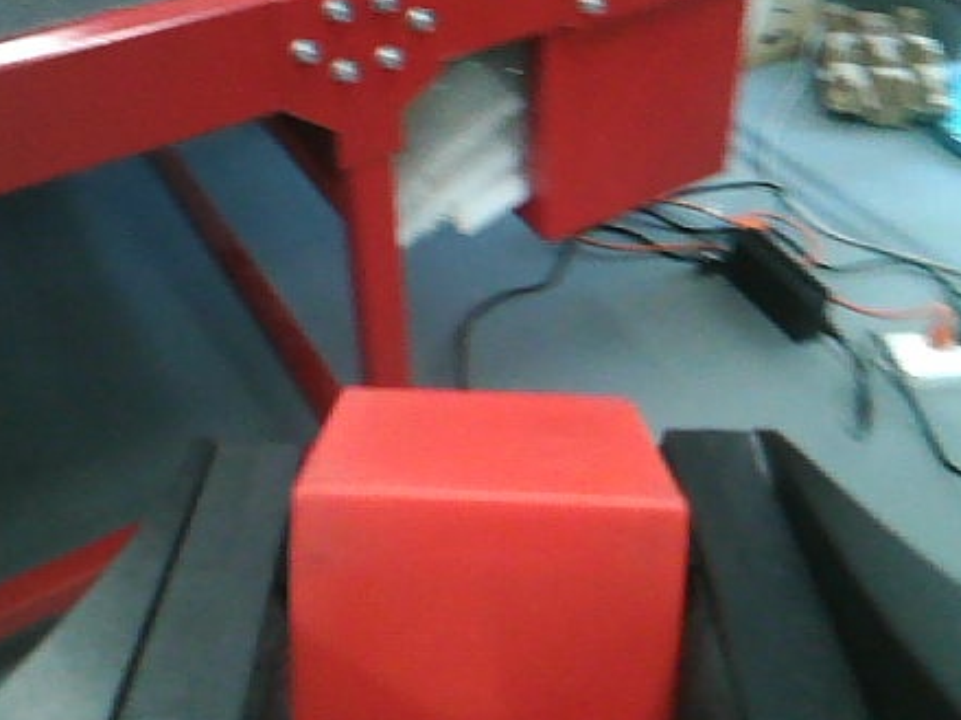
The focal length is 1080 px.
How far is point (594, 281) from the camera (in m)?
1.648
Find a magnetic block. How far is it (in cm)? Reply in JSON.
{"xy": [482, 600], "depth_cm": 9.7}
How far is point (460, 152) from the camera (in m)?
1.046
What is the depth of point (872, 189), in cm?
187.7
